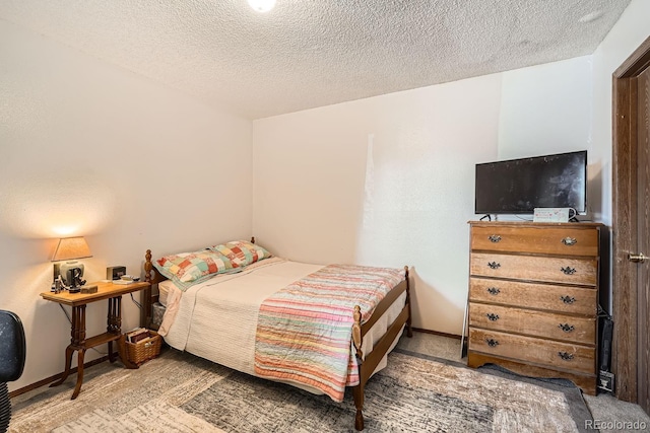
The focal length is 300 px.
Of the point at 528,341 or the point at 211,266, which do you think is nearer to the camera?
the point at 528,341

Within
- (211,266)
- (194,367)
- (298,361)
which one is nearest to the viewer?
(298,361)

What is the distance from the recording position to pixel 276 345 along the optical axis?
2027 mm

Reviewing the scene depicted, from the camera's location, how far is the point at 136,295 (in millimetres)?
2770

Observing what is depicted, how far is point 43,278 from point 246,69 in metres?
2.27

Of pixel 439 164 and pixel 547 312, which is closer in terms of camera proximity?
pixel 547 312

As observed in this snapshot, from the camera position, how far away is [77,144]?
2.36 metres

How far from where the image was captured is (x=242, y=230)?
3.94 m

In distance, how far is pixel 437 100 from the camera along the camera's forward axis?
2990mm

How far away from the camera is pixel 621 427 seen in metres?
1.70

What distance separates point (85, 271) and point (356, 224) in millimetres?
2528

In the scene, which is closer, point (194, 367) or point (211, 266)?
point (194, 367)

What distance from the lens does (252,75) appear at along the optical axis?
109 inches

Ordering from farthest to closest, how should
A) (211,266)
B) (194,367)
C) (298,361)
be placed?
(211,266) → (194,367) → (298,361)

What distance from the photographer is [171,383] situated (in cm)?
219

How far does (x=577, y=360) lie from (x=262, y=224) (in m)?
3.37

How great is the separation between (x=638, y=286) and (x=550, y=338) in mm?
609

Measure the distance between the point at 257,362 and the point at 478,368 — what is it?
5.63ft

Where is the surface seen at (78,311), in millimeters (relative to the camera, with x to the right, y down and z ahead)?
(-1749, 678, 2123)

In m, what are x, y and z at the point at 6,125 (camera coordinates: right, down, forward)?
(-2.12, -0.61, 2.00)

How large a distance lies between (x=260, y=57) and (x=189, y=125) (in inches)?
48.4

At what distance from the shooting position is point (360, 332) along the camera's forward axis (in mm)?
1740

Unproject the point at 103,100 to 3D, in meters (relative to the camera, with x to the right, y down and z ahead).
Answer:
(-1.86, -0.97, 2.50)
